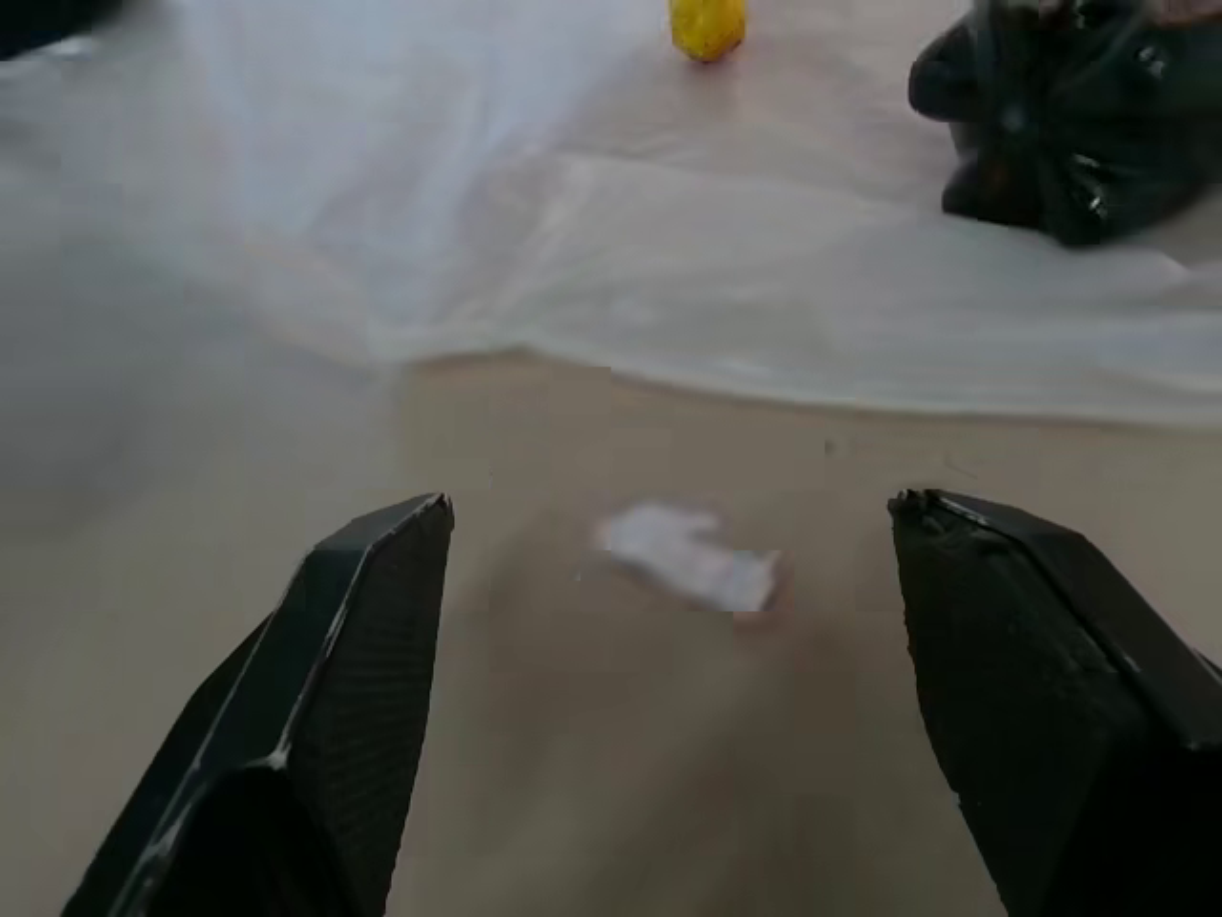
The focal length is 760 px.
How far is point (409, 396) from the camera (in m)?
0.149
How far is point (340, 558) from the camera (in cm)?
7.1
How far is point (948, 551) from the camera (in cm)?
8.1
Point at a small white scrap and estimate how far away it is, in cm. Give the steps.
Pixel: (690, 558)
Endpoints: (619, 515), (771, 591)
Size in the image = √((771 - 619)² + (591 - 515)²) = 170 px
Actual size ≈ 2.7 cm
Depth = focal length · actual size / size in the image = 760 · 2.7 / 170 = 12.1 cm
